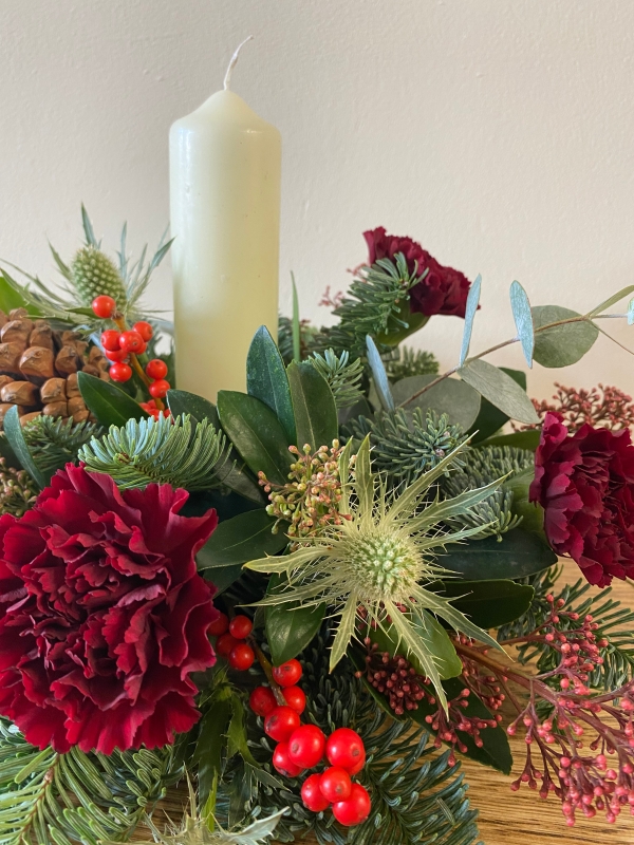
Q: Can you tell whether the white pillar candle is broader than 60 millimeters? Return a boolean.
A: false
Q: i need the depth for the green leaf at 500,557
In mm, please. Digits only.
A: 280
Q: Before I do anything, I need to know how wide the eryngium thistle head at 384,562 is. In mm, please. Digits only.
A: 73
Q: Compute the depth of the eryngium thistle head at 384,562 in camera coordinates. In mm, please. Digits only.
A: 233
